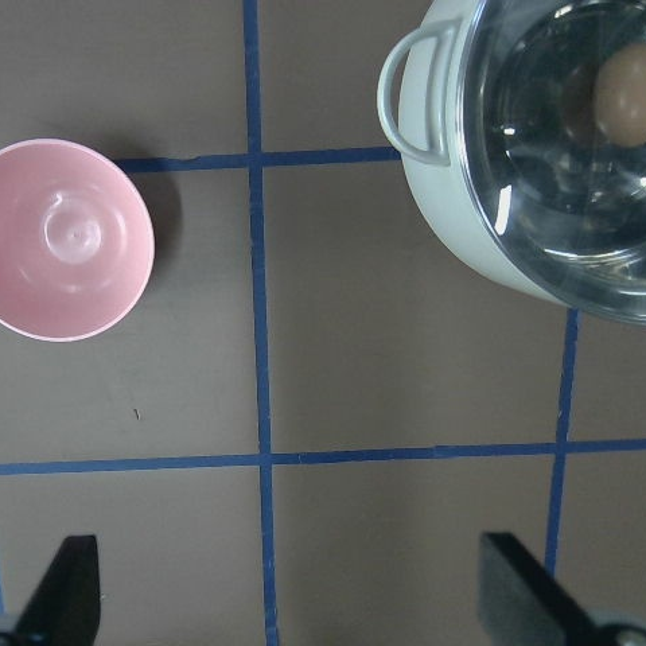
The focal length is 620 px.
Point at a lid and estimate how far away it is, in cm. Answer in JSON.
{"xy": [560, 121], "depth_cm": 39.0}
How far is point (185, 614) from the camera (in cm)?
54.7
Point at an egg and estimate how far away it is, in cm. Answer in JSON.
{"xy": [629, 86], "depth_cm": 36.3}
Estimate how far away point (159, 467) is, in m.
0.51
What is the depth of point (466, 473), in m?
0.51
